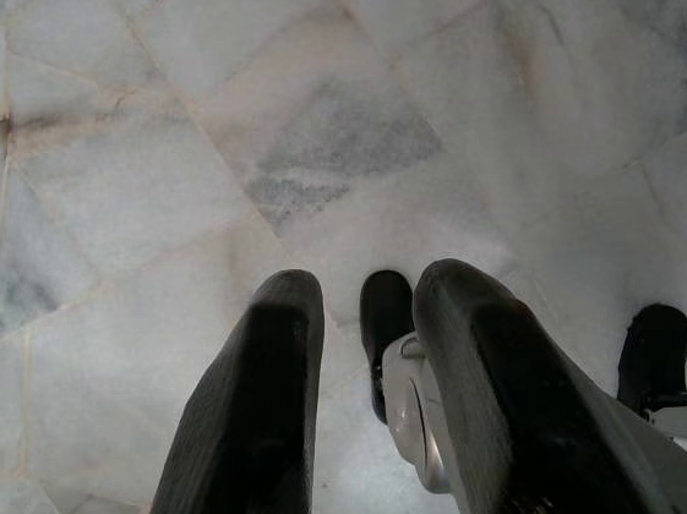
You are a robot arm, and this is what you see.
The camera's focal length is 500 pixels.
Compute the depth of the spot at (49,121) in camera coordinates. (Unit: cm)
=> I'd say 68 cm.
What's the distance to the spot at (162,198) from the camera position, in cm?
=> Roughly 68 cm.
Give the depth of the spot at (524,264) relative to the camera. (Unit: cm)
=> About 66 cm.
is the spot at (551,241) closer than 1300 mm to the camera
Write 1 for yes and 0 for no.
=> 1
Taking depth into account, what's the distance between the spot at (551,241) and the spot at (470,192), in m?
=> 0.12 m or so.
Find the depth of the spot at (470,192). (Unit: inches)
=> The camera is 26 in from the spot at (470,192).
